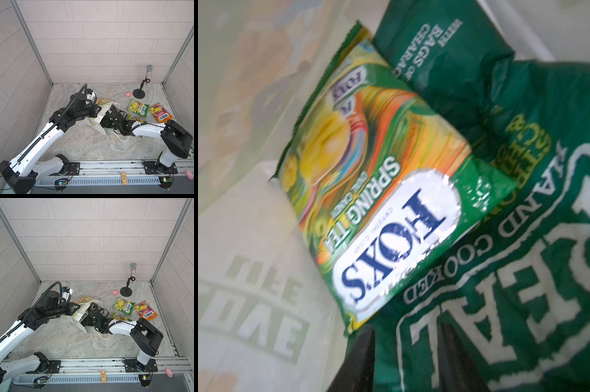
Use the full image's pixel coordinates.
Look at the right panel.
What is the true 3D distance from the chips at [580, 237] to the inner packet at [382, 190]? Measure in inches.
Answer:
3.3 inches
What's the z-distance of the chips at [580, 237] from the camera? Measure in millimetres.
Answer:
75 millimetres
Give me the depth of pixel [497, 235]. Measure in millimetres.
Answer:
106 millimetres
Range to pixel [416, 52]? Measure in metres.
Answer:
0.147 metres
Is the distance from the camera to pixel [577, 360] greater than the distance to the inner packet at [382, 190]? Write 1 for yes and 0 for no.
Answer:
0
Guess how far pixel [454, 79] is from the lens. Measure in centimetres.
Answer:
14.4 centimetres
